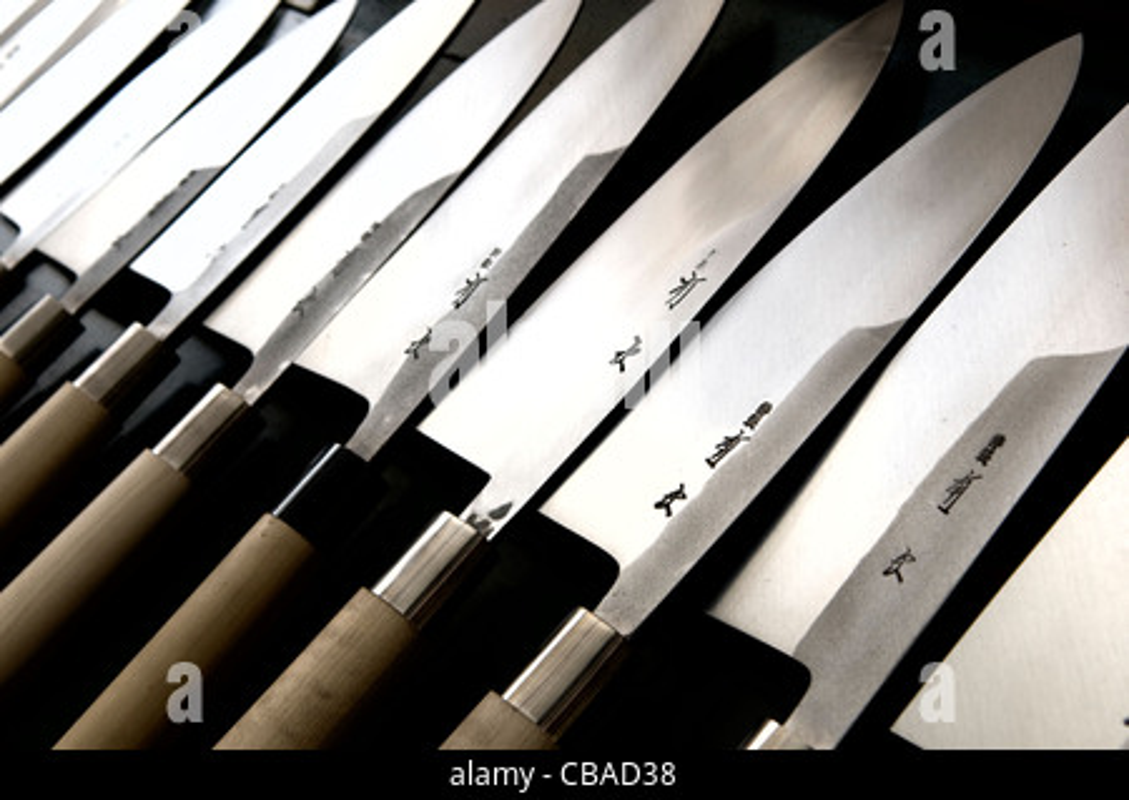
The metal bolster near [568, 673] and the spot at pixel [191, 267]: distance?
17.5 centimeters
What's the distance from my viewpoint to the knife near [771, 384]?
35.5 centimeters
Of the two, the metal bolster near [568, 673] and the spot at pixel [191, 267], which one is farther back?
the spot at pixel [191, 267]
